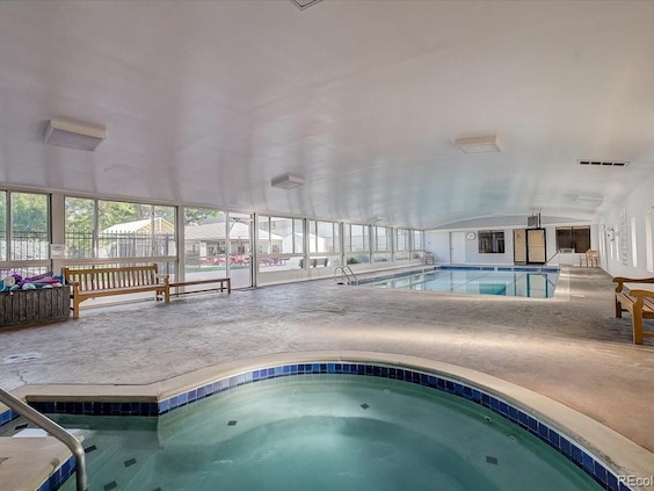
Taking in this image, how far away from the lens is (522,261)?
18690 mm

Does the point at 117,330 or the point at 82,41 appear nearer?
the point at 82,41

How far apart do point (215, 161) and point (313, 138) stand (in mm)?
1681

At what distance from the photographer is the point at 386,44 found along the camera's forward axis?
2.36 metres

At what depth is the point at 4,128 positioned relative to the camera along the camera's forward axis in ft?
11.2

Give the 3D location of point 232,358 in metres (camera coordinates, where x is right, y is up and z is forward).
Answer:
(-0.92, -1.09, 3.37)

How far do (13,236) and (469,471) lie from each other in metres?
7.29

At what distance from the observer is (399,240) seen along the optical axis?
1837 cm

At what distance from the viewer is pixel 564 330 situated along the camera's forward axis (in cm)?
424

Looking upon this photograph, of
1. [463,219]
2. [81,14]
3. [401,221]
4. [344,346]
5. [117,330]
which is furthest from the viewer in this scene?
[463,219]

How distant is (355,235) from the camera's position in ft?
48.0

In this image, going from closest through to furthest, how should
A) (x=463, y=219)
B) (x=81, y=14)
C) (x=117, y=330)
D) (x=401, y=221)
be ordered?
(x=81, y=14)
(x=117, y=330)
(x=401, y=221)
(x=463, y=219)

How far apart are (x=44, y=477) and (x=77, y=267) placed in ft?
19.5

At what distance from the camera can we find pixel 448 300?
6.73 meters

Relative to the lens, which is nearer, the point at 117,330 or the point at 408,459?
the point at 408,459

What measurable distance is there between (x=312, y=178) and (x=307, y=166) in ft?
2.62

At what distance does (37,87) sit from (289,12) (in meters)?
2.16

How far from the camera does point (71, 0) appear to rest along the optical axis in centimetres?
184

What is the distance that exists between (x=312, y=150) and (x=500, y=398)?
3.59m

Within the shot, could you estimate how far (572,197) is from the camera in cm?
942

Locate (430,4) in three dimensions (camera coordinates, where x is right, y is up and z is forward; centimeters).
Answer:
(59, 137, 199)

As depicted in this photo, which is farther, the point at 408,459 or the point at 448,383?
the point at 448,383

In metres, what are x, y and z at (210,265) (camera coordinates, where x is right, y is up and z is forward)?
(-3.03, -0.51, 8.99)
